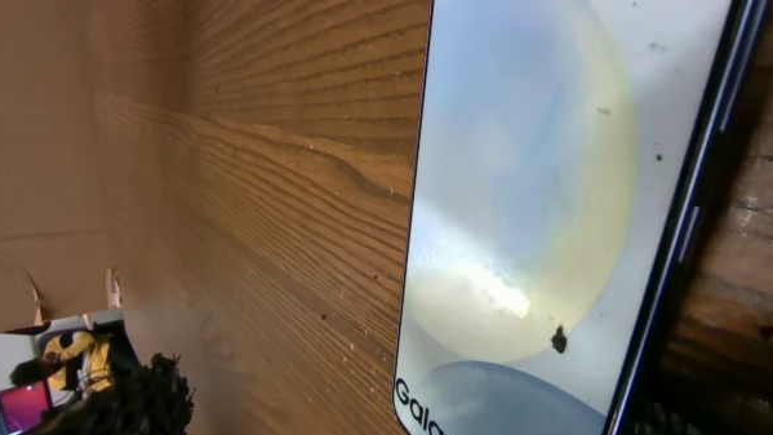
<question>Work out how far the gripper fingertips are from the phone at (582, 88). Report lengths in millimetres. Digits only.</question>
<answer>74</answer>
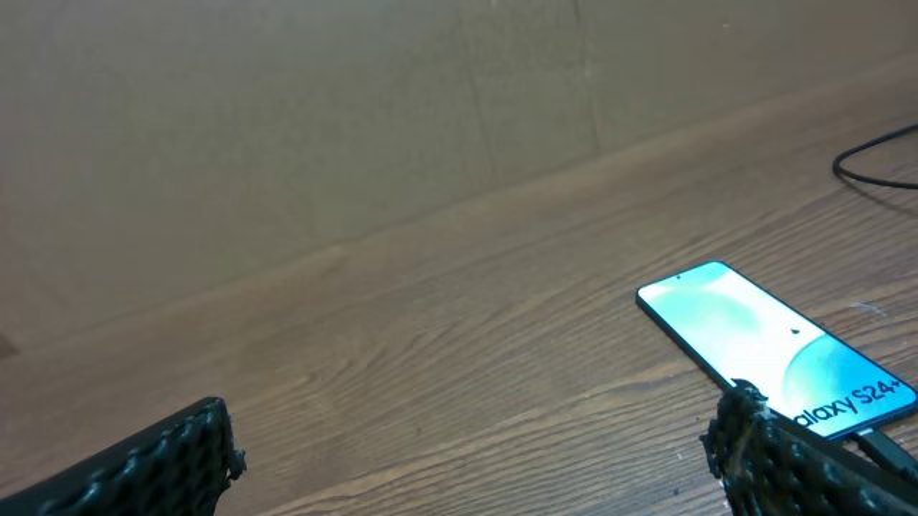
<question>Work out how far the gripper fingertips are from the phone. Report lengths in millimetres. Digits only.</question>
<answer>272</answer>
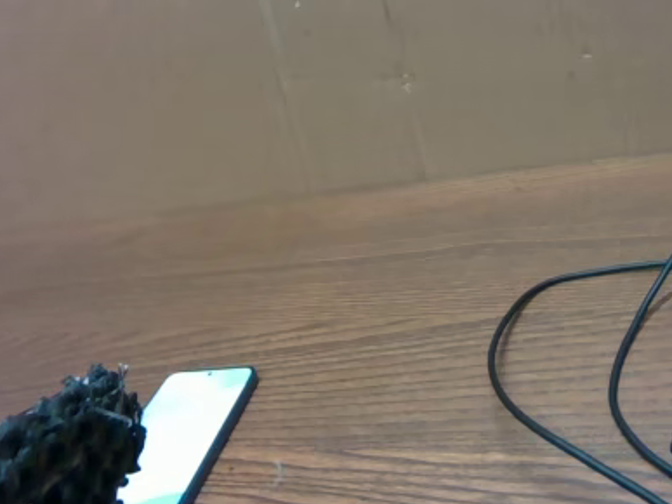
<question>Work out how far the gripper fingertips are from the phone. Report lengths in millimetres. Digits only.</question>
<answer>341</answer>
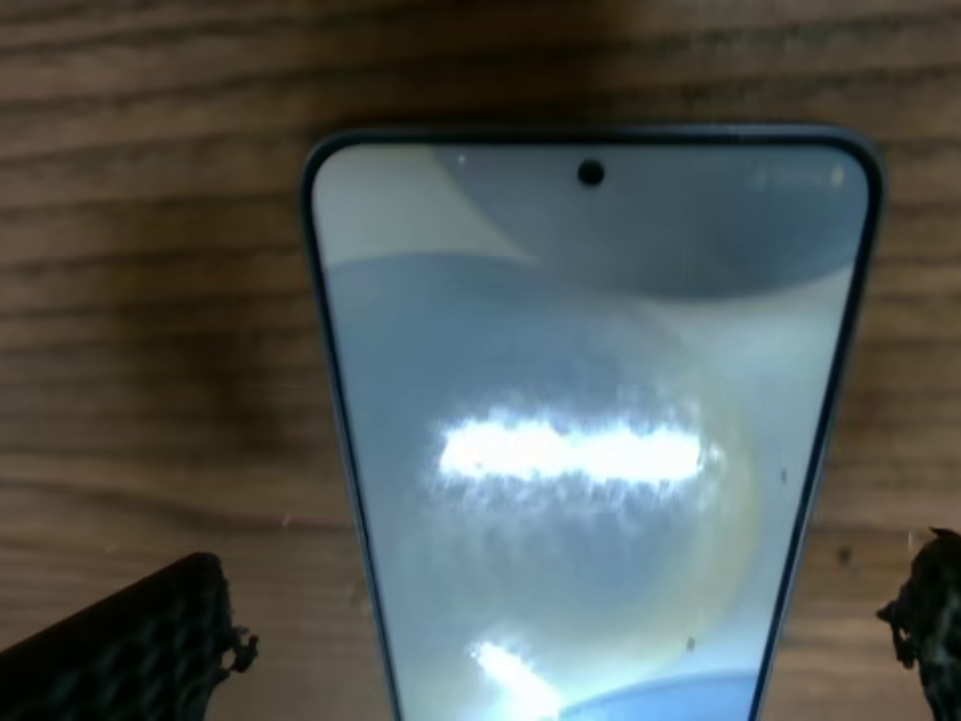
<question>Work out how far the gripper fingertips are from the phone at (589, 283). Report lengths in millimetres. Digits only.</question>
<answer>45</answer>
